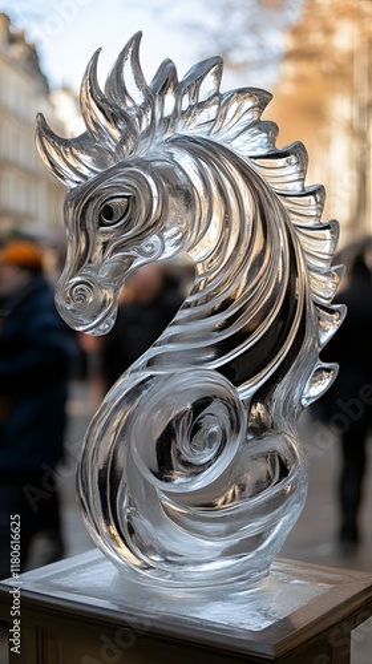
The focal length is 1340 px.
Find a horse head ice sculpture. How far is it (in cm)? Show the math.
Location: (229, 332)
Edges: (169, 61), (213, 583)
Size in pixels = √((213 − 169)² + (583 − 61)²) = 524 px
Physical size ≈ 86.0 cm
Depth = focal length × physical size ÷ size in pixels = 1340 × 86.0 ÷ 524 = 219.9 cm
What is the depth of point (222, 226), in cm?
221.6
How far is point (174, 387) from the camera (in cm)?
217.3
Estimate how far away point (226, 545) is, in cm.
217.9
